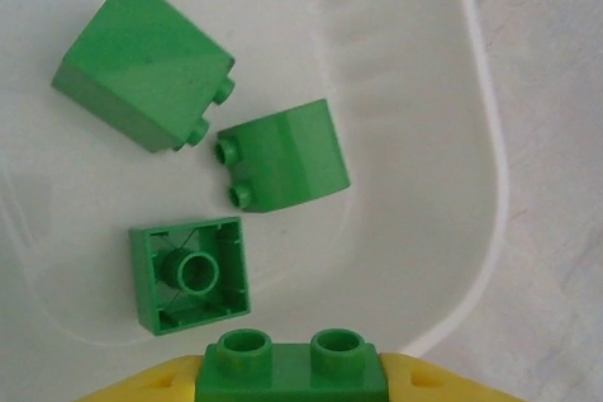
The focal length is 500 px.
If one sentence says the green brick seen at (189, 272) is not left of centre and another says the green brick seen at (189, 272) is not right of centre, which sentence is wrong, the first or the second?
the first

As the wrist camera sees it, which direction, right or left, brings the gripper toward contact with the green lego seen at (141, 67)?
left

